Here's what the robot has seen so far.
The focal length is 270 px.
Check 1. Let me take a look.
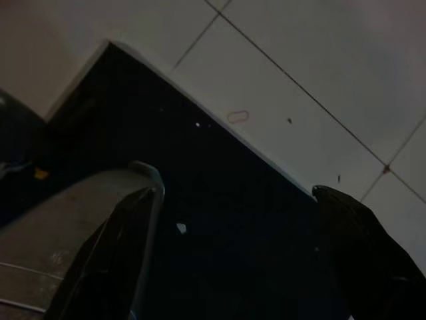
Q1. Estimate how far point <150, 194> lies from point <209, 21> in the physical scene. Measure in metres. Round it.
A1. 0.52 metres

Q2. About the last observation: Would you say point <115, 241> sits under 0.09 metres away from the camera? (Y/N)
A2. Y

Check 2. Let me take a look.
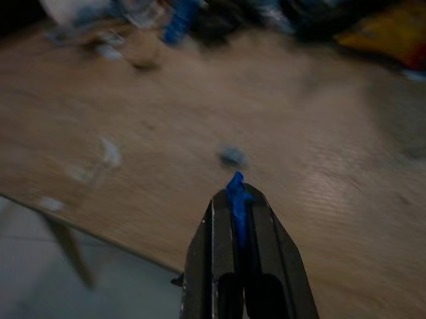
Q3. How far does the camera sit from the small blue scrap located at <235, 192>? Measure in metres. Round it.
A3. 0.09 metres

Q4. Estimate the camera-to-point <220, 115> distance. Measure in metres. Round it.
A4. 0.33 metres

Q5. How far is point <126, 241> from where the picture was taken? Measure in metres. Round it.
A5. 0.22 metres

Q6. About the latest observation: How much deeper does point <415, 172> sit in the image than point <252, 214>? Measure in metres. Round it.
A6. 0.14 metres

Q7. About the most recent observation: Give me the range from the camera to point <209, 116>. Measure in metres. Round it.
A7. 0.33 metres

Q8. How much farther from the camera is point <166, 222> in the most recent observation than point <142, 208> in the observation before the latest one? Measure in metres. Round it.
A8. 0.13 metres

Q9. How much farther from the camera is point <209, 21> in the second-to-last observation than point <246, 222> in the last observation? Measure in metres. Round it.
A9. 0.46 metres

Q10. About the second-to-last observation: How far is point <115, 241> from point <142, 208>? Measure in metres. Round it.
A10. 0.02 metres

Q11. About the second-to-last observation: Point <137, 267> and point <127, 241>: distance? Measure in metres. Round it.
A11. 0.01 metres

